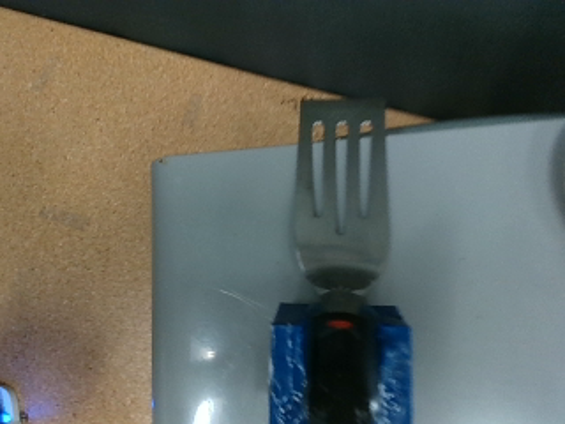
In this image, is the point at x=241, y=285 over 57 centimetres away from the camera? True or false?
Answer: False.
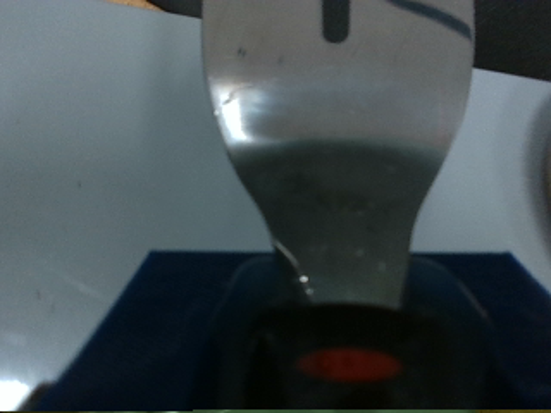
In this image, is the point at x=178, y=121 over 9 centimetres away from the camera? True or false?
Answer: True.
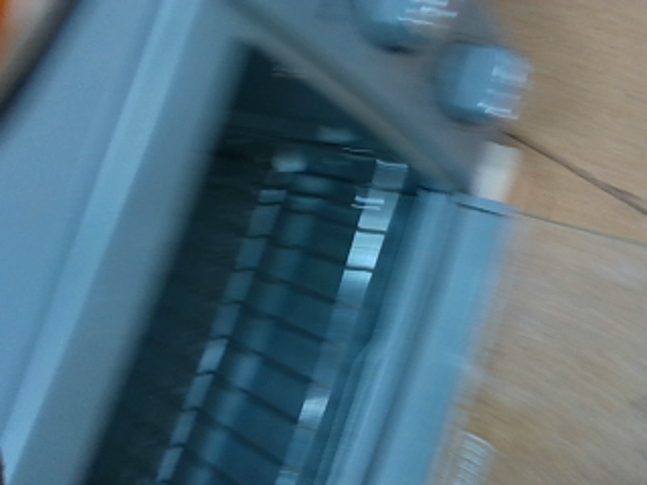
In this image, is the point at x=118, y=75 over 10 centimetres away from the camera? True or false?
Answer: True.
